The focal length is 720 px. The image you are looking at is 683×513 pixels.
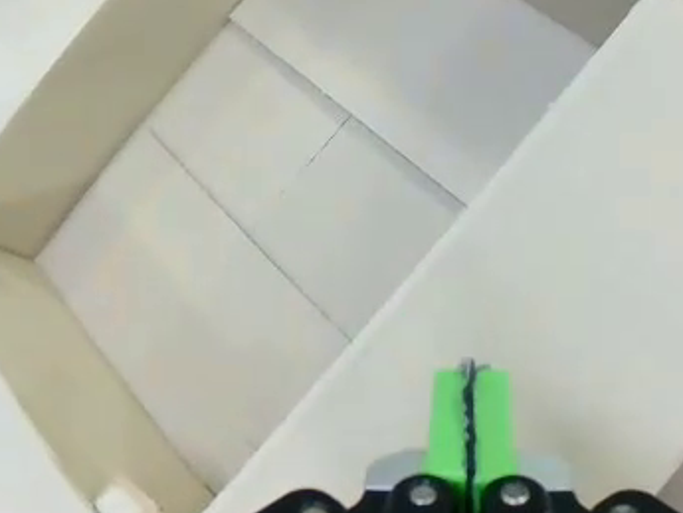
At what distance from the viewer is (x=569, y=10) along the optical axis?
37.0 cm

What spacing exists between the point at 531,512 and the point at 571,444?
16.1 centimetres

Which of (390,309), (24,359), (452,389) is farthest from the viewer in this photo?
(24,359)

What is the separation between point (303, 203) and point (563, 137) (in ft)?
0.60

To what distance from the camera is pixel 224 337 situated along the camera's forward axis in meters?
0.41

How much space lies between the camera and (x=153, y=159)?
463 mm

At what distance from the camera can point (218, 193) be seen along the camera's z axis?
440 mm

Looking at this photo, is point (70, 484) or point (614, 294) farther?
point (70, 484)

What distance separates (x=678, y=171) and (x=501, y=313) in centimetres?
9.0

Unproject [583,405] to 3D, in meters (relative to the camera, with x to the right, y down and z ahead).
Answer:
(0.087, 0.056, 0.245)

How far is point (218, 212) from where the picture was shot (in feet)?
1.43

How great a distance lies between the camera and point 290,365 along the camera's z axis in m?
0.40

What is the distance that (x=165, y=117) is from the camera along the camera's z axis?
18.46 inches

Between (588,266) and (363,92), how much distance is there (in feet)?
0.69

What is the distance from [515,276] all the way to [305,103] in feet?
0.71

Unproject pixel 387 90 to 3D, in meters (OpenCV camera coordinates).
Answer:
(0.026, -0.100, 0.417)

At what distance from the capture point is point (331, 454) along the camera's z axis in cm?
27.7

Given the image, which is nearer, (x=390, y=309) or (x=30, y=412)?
(x=390, y=309)

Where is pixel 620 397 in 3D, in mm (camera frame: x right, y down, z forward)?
(101, 53, 241)

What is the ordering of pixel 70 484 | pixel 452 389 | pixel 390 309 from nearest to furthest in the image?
pixel 452 389 < pixel 390 309 < pixel 70 484

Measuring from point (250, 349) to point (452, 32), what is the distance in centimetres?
22.5

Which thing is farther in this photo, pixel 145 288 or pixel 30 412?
pixel 145 288

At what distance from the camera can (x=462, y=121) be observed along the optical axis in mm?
396
